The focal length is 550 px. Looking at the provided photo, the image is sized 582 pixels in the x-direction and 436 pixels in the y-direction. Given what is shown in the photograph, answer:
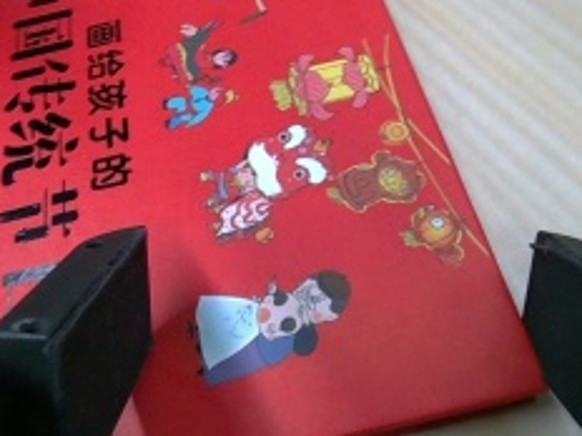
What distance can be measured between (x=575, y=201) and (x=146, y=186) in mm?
92

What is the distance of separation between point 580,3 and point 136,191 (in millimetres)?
128

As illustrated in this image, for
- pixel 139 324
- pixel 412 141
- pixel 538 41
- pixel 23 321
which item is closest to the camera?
pixel 23 321

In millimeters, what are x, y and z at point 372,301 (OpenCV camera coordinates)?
(14, 14, 93)

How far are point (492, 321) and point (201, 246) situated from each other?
0.05 meters

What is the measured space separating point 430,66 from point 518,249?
55mm

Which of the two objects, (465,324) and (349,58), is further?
(349,58)

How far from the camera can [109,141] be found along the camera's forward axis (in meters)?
0.12

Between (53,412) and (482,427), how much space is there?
2.90 inches

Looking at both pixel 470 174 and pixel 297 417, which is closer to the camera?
pixel 297 417

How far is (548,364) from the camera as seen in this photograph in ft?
0.28

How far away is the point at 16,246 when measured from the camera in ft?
0.33

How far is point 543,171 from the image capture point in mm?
125

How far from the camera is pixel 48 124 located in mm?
120

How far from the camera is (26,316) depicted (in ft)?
0.20

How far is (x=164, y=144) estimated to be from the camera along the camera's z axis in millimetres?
113

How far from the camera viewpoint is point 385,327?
9.1 cm

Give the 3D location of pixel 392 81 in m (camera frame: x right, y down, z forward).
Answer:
(0.022, -0.030, 0.119)

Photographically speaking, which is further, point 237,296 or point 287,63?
point 287,63

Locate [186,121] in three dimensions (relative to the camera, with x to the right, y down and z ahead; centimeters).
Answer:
(-2.2, -2.1, 11.6)

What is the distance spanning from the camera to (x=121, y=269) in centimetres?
7.8

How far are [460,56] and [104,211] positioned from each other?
0.323 feet

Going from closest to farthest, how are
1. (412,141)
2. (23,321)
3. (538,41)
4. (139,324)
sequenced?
(23,321)
(139,324)
(412,141)
(538,41)
